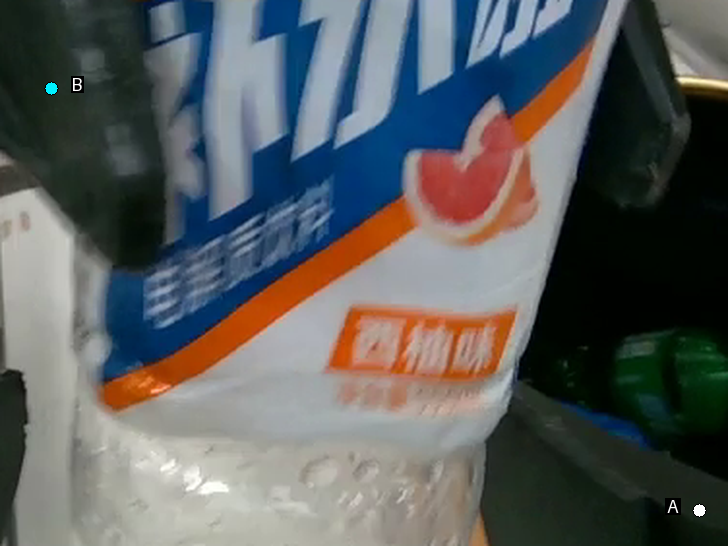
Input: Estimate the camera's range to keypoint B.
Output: ~3.0 inches.
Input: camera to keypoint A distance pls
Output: ~3.2 inches.
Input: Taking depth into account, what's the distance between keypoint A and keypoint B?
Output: ~3.1 inches.
